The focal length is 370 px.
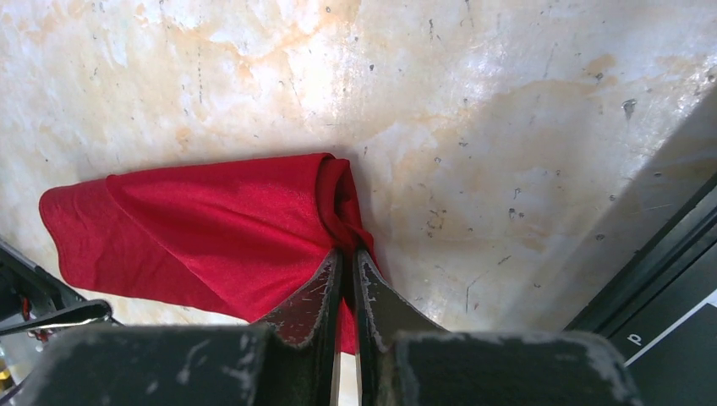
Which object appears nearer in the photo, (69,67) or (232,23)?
(232,23)

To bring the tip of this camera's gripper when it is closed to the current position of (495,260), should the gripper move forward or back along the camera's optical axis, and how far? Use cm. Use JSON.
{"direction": "back", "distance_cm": 2.4}

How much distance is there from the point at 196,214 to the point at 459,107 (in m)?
0.14

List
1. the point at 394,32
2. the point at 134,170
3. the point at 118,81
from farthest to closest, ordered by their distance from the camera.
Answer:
the point at 134,170
the point at 118,81
the point at 394,32

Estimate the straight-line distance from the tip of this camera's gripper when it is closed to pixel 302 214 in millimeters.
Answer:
25

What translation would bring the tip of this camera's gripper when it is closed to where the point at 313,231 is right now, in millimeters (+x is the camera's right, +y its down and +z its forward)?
(-15, -10, 2)

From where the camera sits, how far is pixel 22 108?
0.26 meters

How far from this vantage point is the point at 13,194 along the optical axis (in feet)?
1.13

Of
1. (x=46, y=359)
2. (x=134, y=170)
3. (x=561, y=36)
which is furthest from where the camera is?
(x=134, y=170)

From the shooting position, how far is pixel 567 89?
9.6cm

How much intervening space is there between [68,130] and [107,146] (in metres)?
0.05

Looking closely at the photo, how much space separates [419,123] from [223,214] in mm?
105

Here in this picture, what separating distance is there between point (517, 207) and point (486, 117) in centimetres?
3.0

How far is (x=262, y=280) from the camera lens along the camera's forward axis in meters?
0.17

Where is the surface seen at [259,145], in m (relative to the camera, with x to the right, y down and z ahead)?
(-0.043, -0.026, 0.160)

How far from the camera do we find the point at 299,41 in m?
0.13

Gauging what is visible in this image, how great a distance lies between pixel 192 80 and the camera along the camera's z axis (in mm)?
166

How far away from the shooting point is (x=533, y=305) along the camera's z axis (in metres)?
0.12

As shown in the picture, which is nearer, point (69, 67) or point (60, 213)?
point (69, 67)

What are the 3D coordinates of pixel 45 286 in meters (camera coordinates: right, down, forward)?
(-0.337, 0.087, 0.388)

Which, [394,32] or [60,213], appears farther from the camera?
[60,213]

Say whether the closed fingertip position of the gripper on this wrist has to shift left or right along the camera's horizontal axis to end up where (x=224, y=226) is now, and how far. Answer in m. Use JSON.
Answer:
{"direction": "left", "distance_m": 0.061}

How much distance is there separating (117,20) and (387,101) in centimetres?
14.9

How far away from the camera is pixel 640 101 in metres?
0.09

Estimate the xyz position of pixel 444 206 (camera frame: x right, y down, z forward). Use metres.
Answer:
(0.030, 0.000, 0.127)

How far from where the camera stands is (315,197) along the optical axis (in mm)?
142

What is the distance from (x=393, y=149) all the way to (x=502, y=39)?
0.156ft
